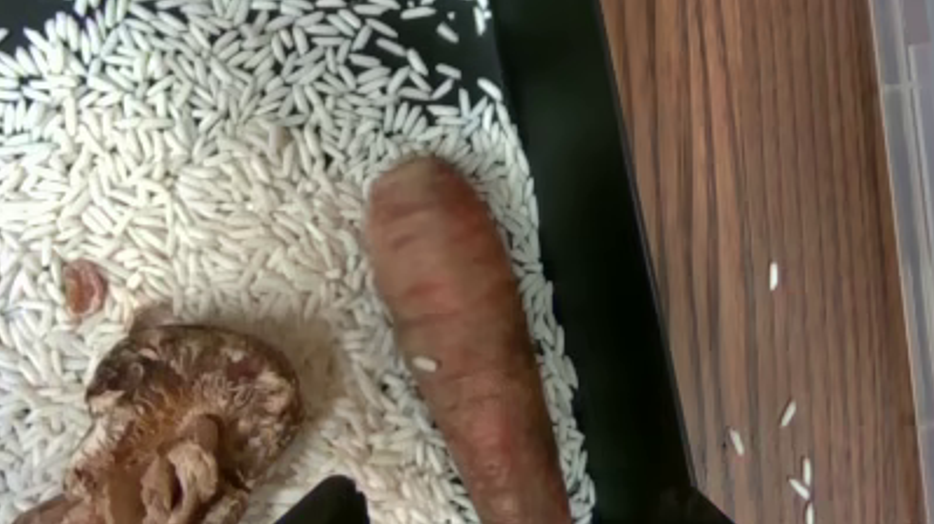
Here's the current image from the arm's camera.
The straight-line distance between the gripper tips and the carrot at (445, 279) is 6 cm.
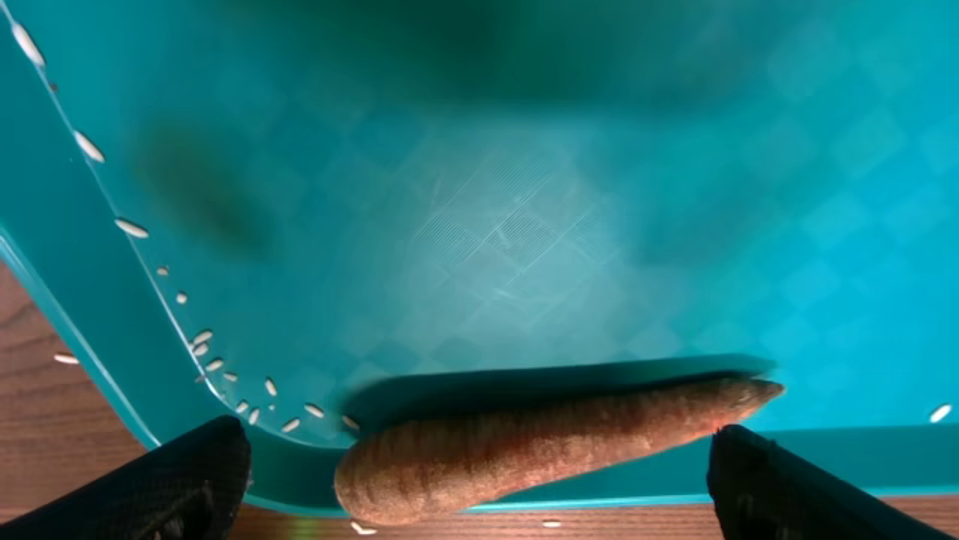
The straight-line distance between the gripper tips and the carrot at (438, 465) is 4 cm.
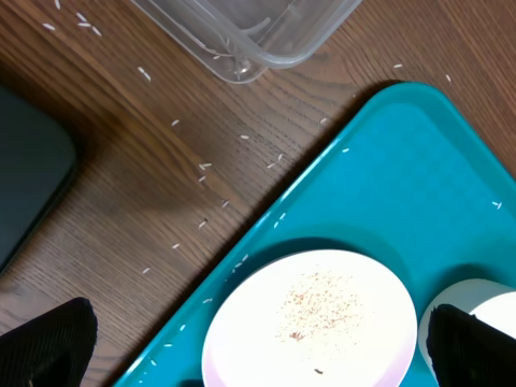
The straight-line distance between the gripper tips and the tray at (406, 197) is 24 cm.
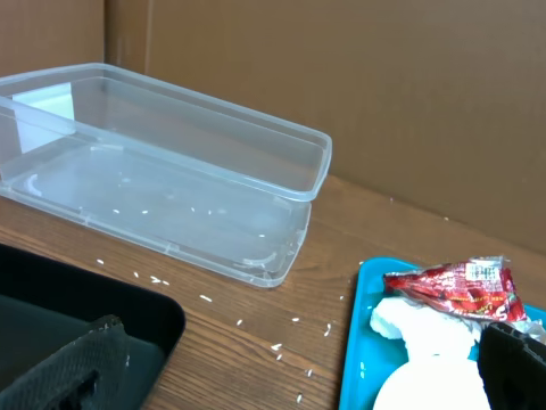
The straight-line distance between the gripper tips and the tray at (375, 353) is 25 cm.
